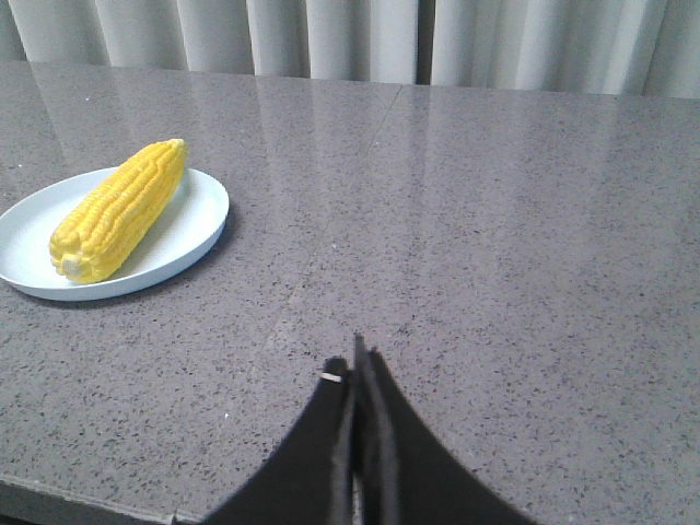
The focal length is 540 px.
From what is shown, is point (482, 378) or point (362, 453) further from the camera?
point (482, 378)

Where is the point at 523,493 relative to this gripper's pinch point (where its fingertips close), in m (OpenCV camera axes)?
(0.081, 0.084, 0.142)

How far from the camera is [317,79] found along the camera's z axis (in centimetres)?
78.6

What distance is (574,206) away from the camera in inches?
18.50

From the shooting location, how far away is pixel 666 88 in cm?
70.0

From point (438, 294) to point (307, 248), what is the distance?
112mm

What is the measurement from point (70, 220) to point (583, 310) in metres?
0.36

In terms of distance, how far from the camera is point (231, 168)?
54.8 cm

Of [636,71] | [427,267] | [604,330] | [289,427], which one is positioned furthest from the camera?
[636,71]

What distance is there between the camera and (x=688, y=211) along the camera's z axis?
0.46m

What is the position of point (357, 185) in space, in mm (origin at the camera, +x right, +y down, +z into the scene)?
(10, -61, 513)

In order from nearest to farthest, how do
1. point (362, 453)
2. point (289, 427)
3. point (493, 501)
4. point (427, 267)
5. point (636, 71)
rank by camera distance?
1. point (493, 501)
2. point (362, 453)
3. point (289, 427)
4. point (427, 267)
5. point (636, 71)

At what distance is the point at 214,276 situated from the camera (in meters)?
0.40

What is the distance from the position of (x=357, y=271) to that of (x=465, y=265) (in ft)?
0.27

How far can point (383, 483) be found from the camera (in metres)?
0.07

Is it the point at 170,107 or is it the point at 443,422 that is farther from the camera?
the point at 170,107

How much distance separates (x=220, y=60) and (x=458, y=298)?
0.61m

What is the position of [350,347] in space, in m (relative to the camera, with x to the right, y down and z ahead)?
(0.002, 0.061, 0.338)

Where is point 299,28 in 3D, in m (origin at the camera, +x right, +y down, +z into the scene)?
(-0.069, -0.319, 0.782)

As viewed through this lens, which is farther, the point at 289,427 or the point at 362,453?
the point at 289,427

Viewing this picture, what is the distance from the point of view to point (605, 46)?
2.243 ft

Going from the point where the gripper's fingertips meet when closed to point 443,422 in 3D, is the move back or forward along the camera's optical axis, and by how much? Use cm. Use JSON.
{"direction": "forward", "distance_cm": 17.5}

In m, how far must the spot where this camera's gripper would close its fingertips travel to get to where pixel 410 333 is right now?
0.23

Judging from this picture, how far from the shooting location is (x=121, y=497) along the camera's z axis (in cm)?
26.2

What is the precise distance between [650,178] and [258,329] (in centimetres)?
39.2

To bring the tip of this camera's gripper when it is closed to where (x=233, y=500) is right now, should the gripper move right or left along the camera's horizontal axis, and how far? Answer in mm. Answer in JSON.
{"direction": "left", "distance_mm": 17}
